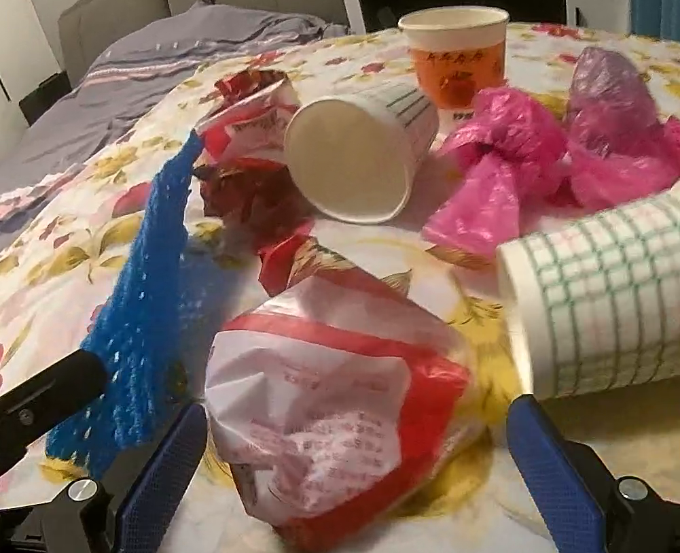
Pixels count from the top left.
Prompt: Does point <104, 511> appear closer to the camera than point <433, 245> in this picture? Format: JSON
Response: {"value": true}

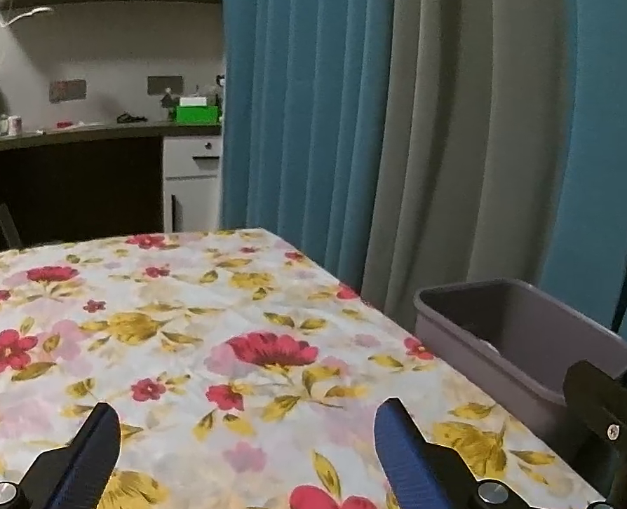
Prompt: Does point <560, 26> appear closer to the camera than point <17, 429> in this picture? Format: JSON
Response: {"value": false}

